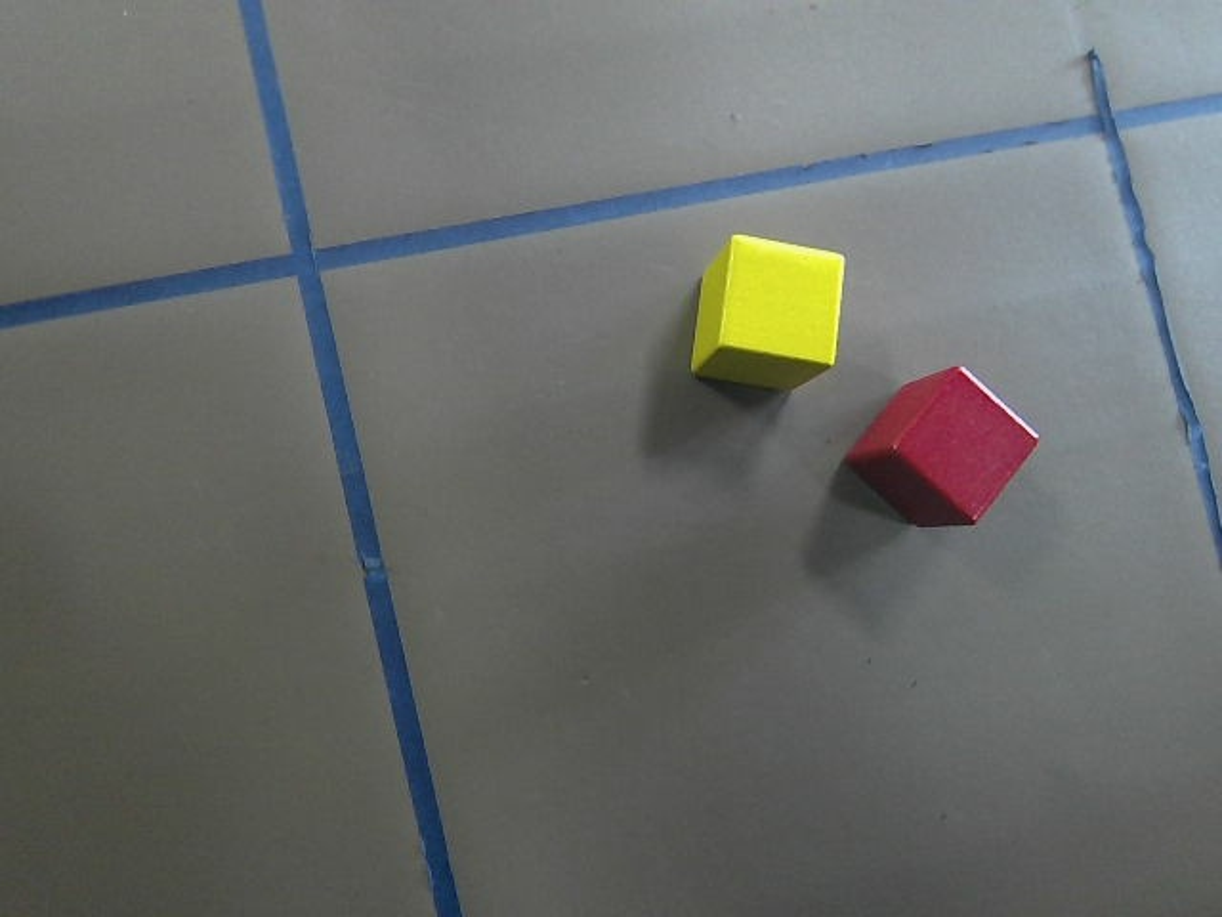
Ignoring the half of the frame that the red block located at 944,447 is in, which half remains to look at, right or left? left
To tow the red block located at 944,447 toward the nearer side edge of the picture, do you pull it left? no
